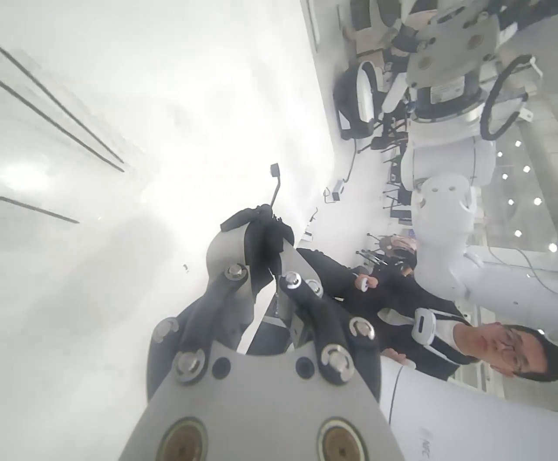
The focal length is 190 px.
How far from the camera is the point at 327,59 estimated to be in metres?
1.87

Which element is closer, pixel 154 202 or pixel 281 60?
pixel 154 202

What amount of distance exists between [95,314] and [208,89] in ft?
0.94

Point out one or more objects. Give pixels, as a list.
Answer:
- thin black zip tie (275, 194)
- person (437, 336)

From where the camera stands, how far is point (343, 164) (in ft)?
8.20

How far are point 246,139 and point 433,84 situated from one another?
0.24 metres

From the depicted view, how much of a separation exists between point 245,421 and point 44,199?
0.697 ft

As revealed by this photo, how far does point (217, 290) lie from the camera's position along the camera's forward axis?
0.276 feet

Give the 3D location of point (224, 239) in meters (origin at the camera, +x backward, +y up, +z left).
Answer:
(-0.111, -0.006, 0.025)

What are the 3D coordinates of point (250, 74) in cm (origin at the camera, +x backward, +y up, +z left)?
(-30.7, 24.4, 2.8)

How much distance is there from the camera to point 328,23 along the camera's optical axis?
180.6 centimetres

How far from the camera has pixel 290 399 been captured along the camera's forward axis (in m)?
0.05

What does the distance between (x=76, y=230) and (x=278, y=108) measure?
36.0cm

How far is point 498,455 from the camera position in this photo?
0.23 meters

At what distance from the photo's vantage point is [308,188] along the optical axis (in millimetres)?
493

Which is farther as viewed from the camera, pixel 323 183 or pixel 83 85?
pixel 323 183

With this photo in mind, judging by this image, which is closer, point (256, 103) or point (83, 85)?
point (83, 85)

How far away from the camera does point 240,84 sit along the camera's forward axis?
0.29 metres
